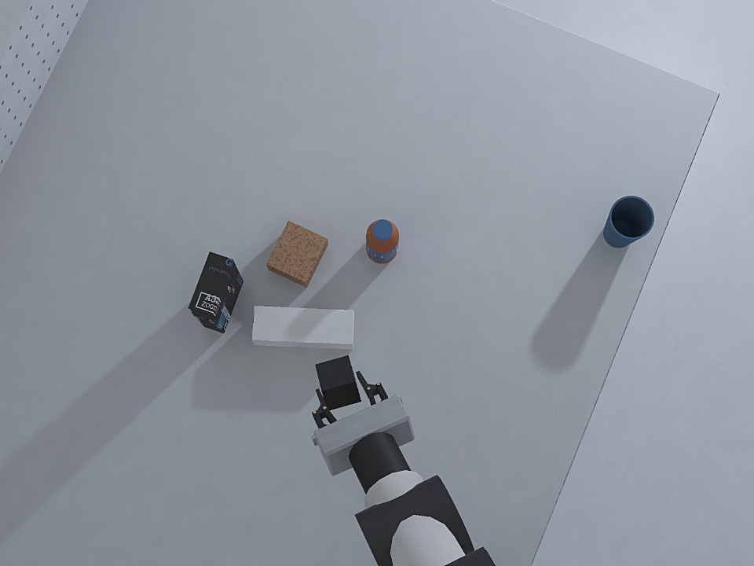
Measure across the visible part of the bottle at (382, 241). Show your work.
Actual size ≈ 4.8 cm
Endpoints: (366, 241), (397, 241)
Size in pixels = 397 − 366 = 31 px
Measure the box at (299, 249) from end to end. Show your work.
Actual size ≈ 8.4 cm
Endpoints: (286, 277), (309, 230)
Size in pixels = √((309 − 286)² + (277 − 230)²) = 52 px
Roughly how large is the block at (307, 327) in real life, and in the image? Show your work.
Actual size ≈ 15.5 cm
Endpoints: (253, 325), (353, 329)
Size in pixels = √((353 − 253)² + (329 − 325)²) = 100 px
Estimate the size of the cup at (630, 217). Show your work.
Actual size ≈ 8.2 cm
Endpoints: (603, 232), (650, 207)
Size in pixels = √((650 − 603)² + (232 − 207)²) = 53 px
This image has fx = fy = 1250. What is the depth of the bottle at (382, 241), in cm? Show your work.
Depth = focal length × actual size / size in pixels = 1250 × 4.8 / 31 = 193.5 cm
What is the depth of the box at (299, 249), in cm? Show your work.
Depth = focal length × actual size / size in pixels = 1250 × 8.4 / 52 = 201.9 cm
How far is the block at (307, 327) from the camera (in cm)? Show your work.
Depth = focal length × actual size / size in pixels = 1250 × 15.5 / 100 = 193.8 cm
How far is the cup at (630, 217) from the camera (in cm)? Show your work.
Depth = focal length × actual size / size in pixels = 1250 × 8.2 / 53 = 193.4 cm
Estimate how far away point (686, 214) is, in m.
2.930
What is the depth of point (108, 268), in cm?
200.7
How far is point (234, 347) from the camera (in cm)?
198.5
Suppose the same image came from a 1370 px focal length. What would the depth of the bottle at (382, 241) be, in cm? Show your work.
Depth = focal length × actual size / size in pixels = 1370 × 4.8 / 31 = 212.1 cm
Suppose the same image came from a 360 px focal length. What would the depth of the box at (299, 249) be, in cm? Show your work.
Depth = focal length × actual size / size in pixels = 360 × 8.4 / 52 = 58.2 cm
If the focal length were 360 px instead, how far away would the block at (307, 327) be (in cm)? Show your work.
Depth = focal length × actual size / size in pixels = 360 × 15.5 / 100 = 55.8 cm
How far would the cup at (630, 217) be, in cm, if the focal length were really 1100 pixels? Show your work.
Depth = focal length × actual size / size in pixels = 1100 × 8.2 / 53 = 170.2 cm
